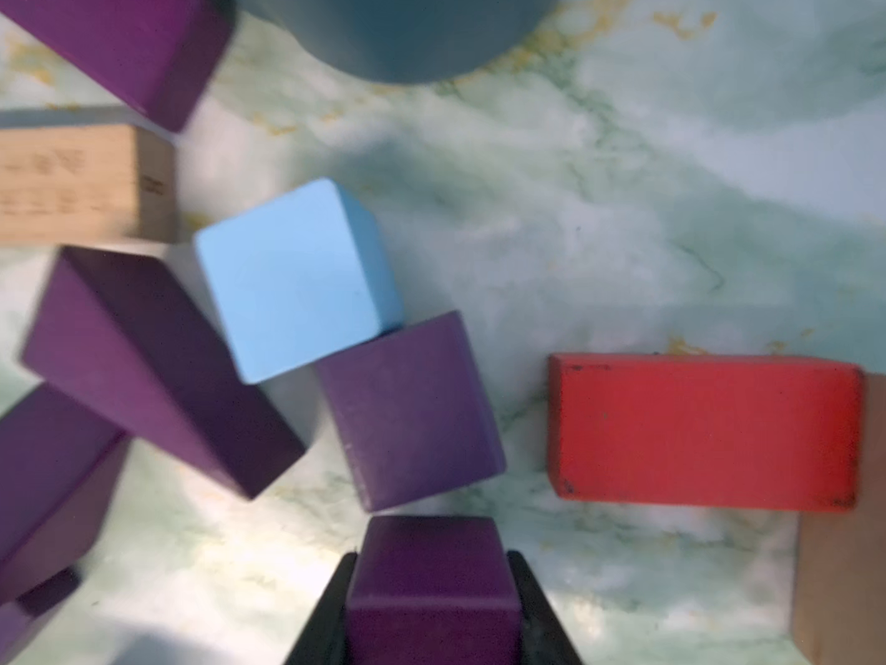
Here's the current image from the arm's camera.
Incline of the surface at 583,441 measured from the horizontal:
2 degrees
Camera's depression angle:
87 degrees
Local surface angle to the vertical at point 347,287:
87 degrees
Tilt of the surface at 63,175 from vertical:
86 degrees
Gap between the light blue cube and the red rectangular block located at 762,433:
3.4 cm
